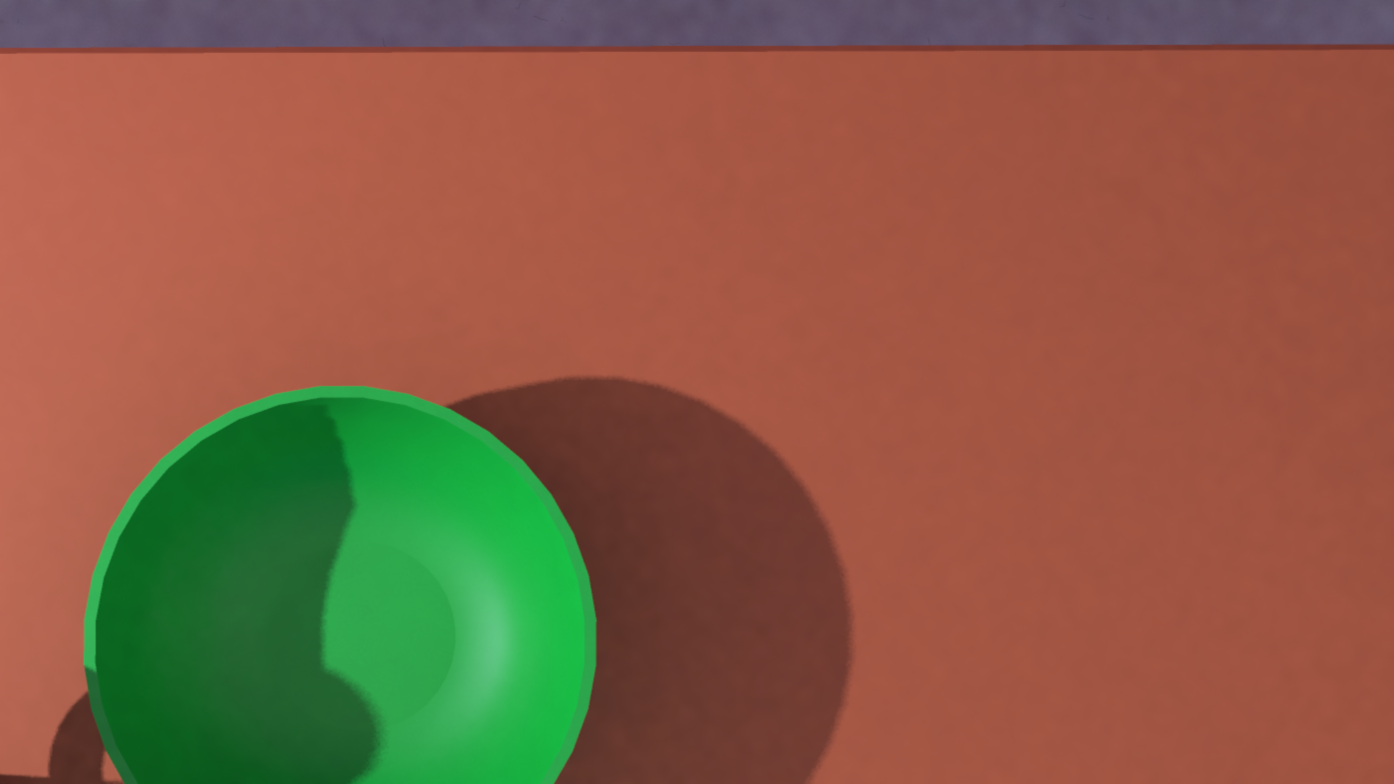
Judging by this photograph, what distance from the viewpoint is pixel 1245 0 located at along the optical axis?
1538mm

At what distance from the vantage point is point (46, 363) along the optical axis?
806mm

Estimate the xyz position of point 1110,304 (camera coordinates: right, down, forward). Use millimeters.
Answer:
(115, -24, 805)

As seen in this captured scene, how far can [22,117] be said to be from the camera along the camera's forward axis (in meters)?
0.809

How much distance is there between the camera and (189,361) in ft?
2.643

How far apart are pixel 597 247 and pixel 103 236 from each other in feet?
0.453

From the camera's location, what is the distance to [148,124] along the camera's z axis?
0.809m

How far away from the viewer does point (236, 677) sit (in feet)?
2.609

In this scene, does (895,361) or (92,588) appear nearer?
(92,588)

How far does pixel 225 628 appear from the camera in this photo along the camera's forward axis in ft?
2.609

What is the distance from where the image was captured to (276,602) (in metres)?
0.798

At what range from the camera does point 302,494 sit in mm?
794

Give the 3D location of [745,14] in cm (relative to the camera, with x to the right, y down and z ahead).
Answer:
(2.6, -20.1, 153.9)

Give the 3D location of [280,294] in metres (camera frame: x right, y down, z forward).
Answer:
(-0.116, -0.027, 0.806)

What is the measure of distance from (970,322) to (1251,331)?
0.078 m

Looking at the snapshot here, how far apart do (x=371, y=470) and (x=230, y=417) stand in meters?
0.051

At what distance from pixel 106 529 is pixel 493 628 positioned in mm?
112

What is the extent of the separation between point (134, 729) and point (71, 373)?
0.348ft

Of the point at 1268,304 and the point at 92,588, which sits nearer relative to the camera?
the point at 92,588

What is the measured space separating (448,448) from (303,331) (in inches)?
2.41
